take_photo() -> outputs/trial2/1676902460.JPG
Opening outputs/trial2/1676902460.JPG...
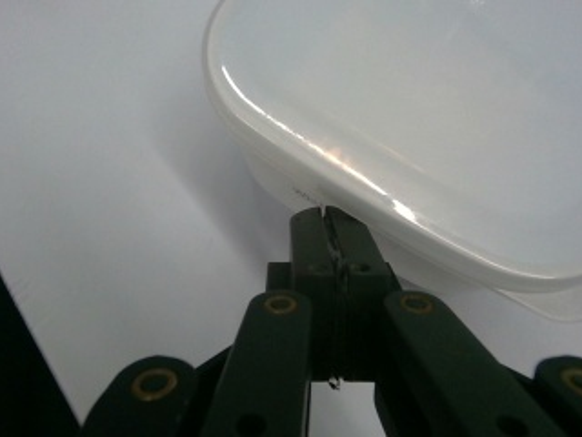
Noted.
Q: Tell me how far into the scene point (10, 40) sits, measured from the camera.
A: 7.0 inches
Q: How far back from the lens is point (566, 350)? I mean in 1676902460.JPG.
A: 5.5 inches
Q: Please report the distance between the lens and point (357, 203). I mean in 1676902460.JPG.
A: 5.1 inches
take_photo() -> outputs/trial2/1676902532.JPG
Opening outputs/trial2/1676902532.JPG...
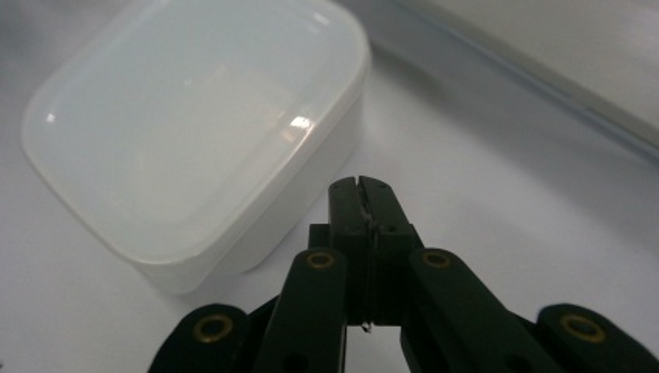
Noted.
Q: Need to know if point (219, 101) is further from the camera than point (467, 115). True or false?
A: false
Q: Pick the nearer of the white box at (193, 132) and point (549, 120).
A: the white box at (193, 132)
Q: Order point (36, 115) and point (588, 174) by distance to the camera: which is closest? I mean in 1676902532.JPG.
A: point (36, 115)
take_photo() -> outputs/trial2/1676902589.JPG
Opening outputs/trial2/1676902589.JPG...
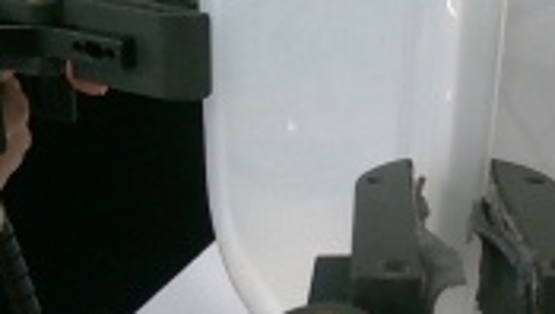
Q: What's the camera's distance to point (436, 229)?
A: 4.2 inches
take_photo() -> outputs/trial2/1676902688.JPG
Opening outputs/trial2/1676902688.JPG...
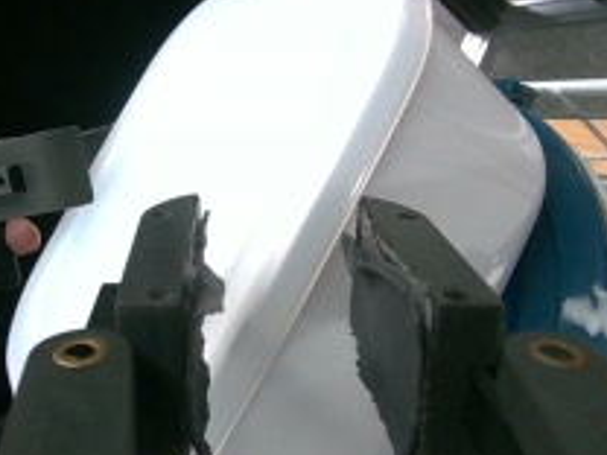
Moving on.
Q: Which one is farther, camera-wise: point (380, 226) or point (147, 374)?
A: point (380, 226)
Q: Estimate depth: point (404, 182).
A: 5.7 inches
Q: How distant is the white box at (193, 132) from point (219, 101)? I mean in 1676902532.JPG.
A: 0.6 inches
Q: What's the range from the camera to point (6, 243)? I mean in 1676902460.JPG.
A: 6.1 inches
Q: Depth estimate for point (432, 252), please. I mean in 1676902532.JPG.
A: 3.0 inches
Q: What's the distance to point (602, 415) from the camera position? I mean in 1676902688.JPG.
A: 2.6 inches
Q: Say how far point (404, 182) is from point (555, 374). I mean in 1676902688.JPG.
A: 3.1 inches
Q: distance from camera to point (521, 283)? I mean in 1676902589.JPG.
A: 3.0 inches
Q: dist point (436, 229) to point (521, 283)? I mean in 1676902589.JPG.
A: 1.2 inches
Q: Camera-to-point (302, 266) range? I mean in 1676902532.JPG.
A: 2.8 inches
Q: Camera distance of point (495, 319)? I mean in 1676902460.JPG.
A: 5.7 inches
